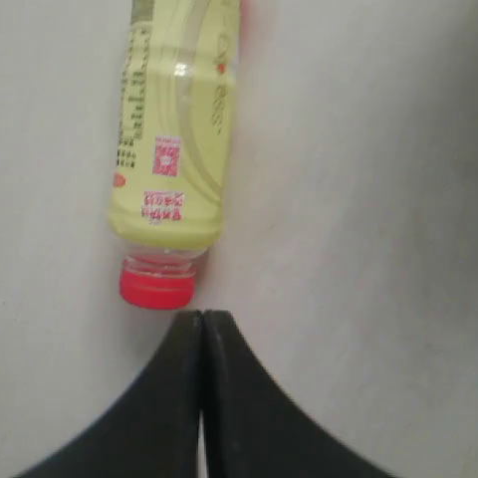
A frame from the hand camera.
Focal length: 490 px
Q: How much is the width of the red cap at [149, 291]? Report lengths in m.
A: approx. 0.017 m
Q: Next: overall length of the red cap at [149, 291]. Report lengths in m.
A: approx. 0.039 m
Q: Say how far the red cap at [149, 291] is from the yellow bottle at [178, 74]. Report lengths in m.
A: approx. 0.108 m
